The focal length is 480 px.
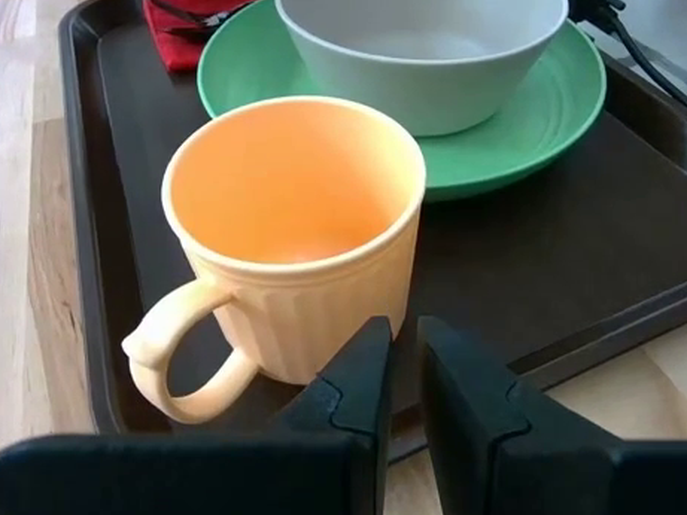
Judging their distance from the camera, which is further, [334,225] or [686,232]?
[686,232]

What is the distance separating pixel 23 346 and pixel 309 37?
0.207 meters

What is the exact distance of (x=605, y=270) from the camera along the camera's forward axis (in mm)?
242

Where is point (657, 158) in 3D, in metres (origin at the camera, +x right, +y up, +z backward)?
(0.199, 0.063, -0.294)

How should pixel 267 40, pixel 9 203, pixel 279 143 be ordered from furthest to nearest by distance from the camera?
pixel 267 40, pixel 9 203, pixel 279 143

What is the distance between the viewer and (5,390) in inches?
8.65

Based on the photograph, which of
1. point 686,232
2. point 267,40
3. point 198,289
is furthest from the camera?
point 267,40

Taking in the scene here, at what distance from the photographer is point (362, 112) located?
7.19 inches

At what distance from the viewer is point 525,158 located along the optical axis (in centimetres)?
28.3

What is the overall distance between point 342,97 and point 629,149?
0.187 metres

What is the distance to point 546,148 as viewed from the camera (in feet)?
0.926

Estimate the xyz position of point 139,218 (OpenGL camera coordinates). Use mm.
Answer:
(-118, 23, -284)

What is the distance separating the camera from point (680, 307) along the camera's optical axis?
20.5 centimetres

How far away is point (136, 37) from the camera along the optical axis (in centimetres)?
42.1

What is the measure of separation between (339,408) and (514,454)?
2.3 cm

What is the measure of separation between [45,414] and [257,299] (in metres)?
0.131

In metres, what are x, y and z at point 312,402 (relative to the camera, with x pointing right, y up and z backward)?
(-0.004, -0.020, -0.068)

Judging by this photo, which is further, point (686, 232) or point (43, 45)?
point (43, 45)

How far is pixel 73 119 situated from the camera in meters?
0.313

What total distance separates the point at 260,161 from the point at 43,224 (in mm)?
167

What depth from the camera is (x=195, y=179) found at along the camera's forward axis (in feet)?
0.579

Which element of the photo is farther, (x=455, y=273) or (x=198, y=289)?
(x=455, y=273)

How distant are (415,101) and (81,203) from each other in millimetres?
191
